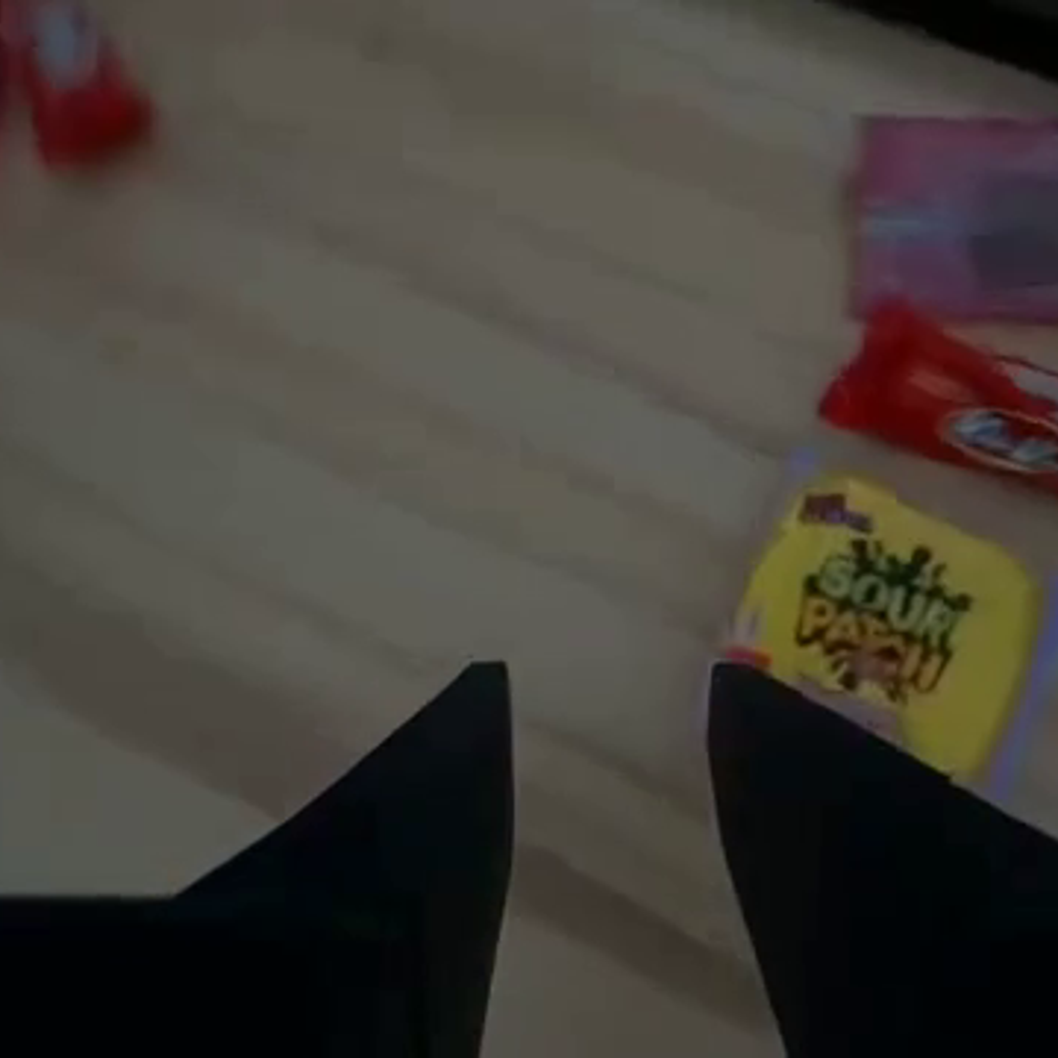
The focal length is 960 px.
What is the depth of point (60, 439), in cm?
27.1
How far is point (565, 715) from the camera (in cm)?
23.9
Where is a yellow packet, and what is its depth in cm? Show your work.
Pixel: (894, 624)
Edge pixels: (764, 548), (1023, 687)
Span in the image = √((1023 − 764)² + (687 − 548)²) = 294 px
True span ≈ 6.9 cm
Depth = focal length × true span ÷ span in the image = 960 × 6.9 ÷ 294 = 22.5 cm
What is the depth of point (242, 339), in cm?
27.2
